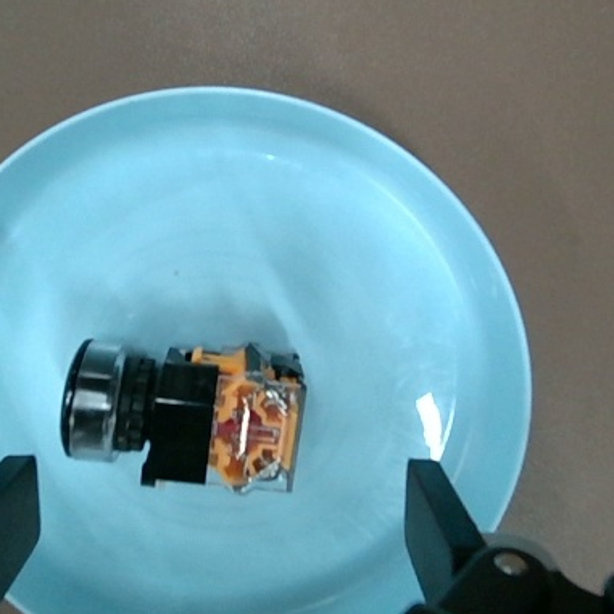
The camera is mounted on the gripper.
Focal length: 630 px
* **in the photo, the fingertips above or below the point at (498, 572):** above
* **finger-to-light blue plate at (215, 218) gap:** 8.0 centimetres
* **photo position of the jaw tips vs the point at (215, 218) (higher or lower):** lower
